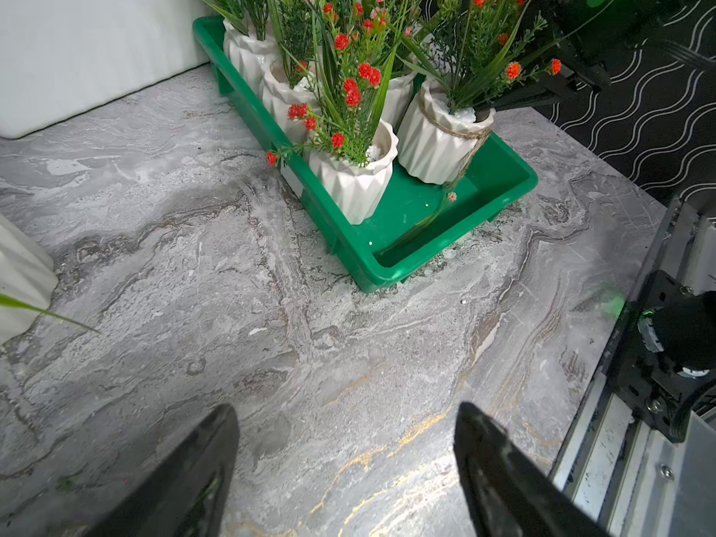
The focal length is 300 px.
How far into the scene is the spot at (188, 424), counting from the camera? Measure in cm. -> ~21.7 cm.
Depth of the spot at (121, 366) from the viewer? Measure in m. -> ~0.222 m.
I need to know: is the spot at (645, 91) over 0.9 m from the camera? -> Nope.
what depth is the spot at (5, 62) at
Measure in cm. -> ~23.6 cm.
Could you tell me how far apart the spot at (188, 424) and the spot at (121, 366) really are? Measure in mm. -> ~65 mm.
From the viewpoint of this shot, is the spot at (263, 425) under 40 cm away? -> Yep.
